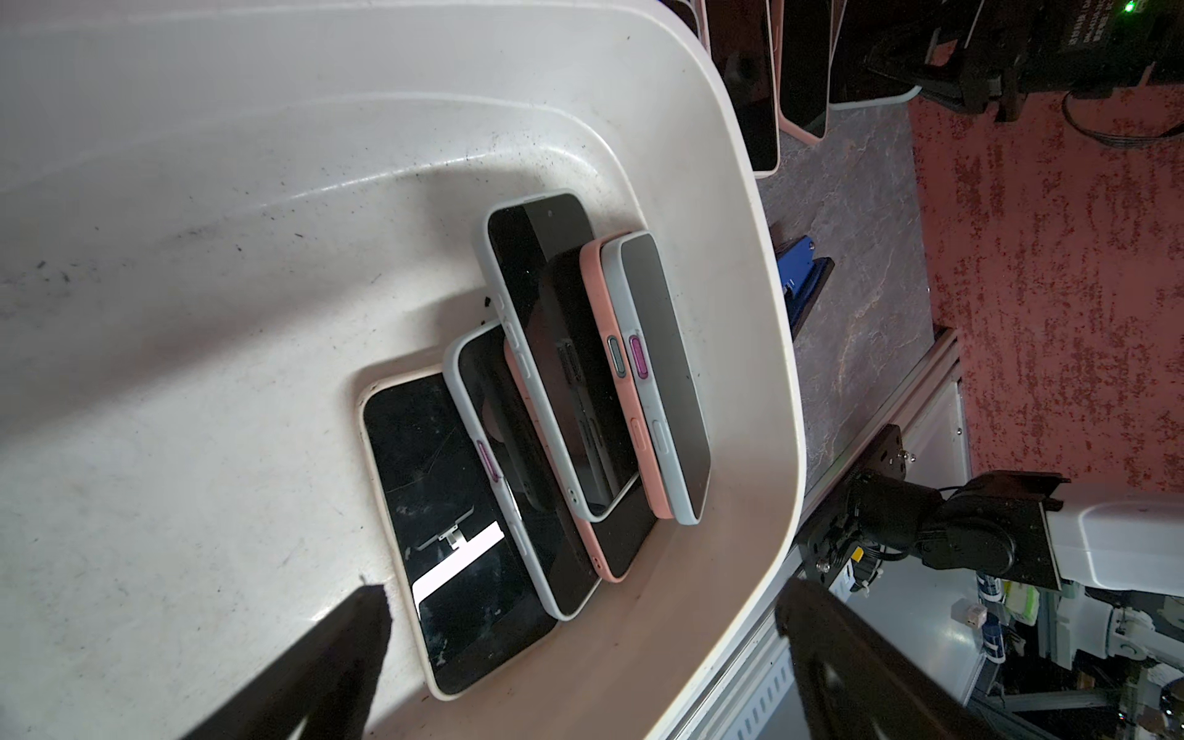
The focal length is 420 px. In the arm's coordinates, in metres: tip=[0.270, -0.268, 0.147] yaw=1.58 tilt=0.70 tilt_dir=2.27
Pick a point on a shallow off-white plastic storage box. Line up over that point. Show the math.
Shallow off-white plastic storage box: pixel (256, 168)
Spot straight below the gripper: (448, 470)
Gap right in the picture ≈ -0.068 m
Gap up in the picture ≈ 0.118 m
Picture right, in the arm's axes = (cos(yaw), sin(yaw)) = (cos(1.58), sin(1.58)) = (-0.009, 1.000)
Picture up, in the arm's axes = (-sin(yaw), cos(yaw)) = (-1.000, -0.009)
Move = gap right × picture right + gap up × picture up = -0.068 × (-0.009, 1.000) + 0.118 × (-1.000, -0.009) = (-0.117, -0.069) m
New position = tip + move = (0.270, -0.268) + (-0.117, -0.069) = (0.153, -0.337) m
Length of the move = √((-0.117)² + (-0.069)²) = 0.136 m
Already lined up (within 0.02 m)? 0.136 ≥ 0.02, so no
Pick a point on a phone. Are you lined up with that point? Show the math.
Phone: pixel (688, 435)
Spot straight below the gripper: (448, 470)
Gap right in the picture ≈ 0.139 m
Gap up in the picture ≈ 0.004 m
Picture right, in the arm's axes = (cos(yaw), sin(yaw)) = (cos(1.58), sin(1.58)) = (-0.009, 1.000)
Picture up, in the arm's axes = (-sin(yaw), cos(yaw)) = (-1.000, -0.009)
Move = gap right × picture right + gap up × picture up = 0.139 × (-0.009, 1.000) + 0.004 × (-1.000, -0.009) = (-0.005, 0.139) m
New position = tip + move = (0.270, -0.268) + (-0.005, 0.139) = (0.265, -0.129) m
Length of the move = √((-0.005)² + 0.139²) = 0.139 m
Lined up (within 0.02 m)? 0.139 ≥ 0.02, so no
